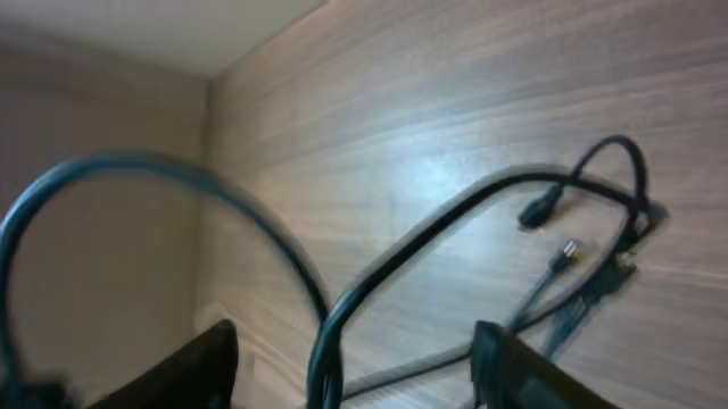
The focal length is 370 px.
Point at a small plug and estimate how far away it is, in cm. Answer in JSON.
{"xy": [535, 216], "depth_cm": 32.9}
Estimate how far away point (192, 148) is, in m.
0.94
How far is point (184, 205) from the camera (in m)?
0.92
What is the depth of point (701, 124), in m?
0.25
